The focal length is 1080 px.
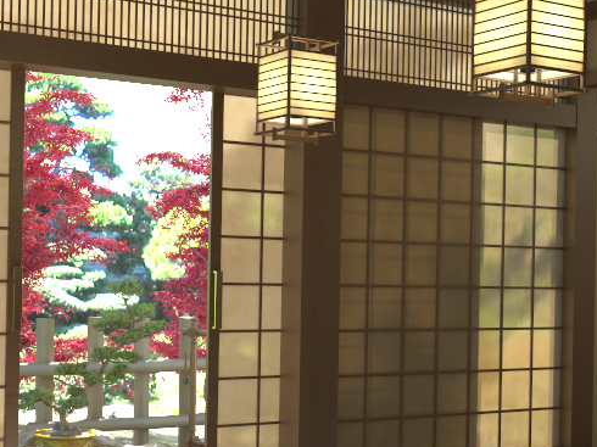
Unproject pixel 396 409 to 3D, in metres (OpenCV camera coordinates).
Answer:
(0.55, 1.06, 6.17)

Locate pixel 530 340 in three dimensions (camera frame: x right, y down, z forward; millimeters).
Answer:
(1424, 724, 6771)

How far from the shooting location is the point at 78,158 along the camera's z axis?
462 inches

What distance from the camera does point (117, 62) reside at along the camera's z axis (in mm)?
5156

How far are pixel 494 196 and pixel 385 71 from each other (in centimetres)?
107

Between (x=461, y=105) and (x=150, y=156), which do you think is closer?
(x=461, y=105)

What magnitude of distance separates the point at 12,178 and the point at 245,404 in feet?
5.72

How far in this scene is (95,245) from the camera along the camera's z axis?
840 centimetres

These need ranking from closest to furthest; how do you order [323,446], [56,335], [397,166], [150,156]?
[323,446]
[397,166]
[150,156]
[56,335]

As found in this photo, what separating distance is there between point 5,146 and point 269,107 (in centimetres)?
160

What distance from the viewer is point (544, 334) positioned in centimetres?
683

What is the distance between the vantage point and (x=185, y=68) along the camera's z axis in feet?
17.6

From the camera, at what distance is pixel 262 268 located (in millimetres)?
5812

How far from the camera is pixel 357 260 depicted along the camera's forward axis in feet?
19.8

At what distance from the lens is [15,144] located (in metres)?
5.05

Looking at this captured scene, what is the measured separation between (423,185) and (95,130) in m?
6.31

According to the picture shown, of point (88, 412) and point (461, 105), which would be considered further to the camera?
point (88, 412)

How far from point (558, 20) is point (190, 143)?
9368mm

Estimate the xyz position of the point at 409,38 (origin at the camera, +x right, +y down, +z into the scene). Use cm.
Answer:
(63, -105, 628)

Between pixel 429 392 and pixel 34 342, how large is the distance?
3690 mm

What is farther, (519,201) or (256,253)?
(519,201)

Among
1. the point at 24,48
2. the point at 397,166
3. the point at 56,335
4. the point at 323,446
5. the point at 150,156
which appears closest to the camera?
the point at 24,48

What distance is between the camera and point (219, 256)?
566 cm
